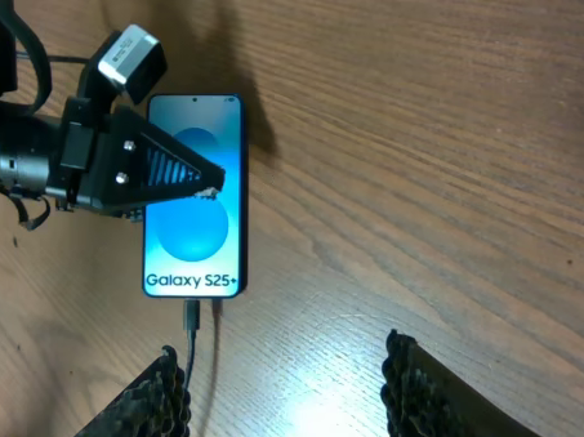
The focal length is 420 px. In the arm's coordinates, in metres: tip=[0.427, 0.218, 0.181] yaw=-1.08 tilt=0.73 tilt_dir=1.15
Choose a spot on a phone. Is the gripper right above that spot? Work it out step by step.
Phone: at (195, 227)
Going straight down, the gripper lands at: (417, 321)
Offset right in the picture ≈ -0.150 m
Offset up in the picture ≈ 0.064 m
Picture right, in the arm's axes = (cos(yaw), sin(yaw)) = (cos(-1.08), sin(-1.08)) = (0.471, -0.882)
Picture up, in the arm's axes = (-sin(yaw), cos(yaw)) = (0.882, 0.471)
Move = offset right × picture right + offset up × picture up = -0.150 × (0.471, -0.882) + 0.064 × (0.882, 0.471) = (-0.014, 0.162) m
Goal = tip + move = (0.427, 0.218) + (-0.014, 0.162) = (0.413, 0.380) m
Length of the move = √((-0.014)² + 0.162²) = 0.163 m
Lined up (within 0.02 m)? 0.163 ≥ 0.02, so no
